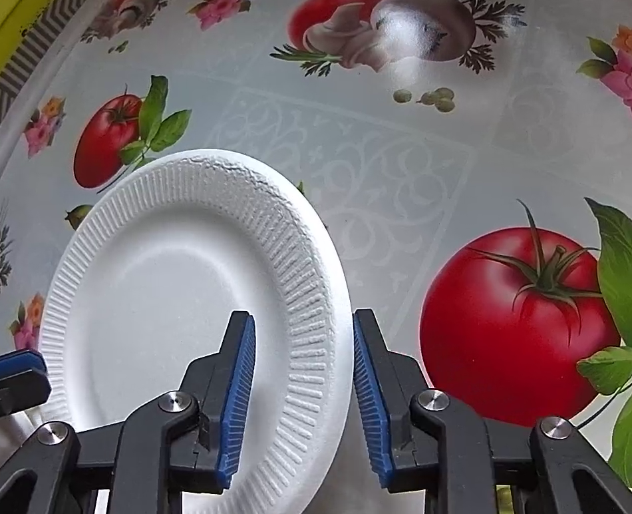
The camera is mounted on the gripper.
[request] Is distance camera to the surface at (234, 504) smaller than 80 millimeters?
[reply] Nope.
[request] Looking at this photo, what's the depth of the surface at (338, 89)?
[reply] Roughly 6.8 inches.
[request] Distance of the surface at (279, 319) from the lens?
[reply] Roughly 5.3 inches.
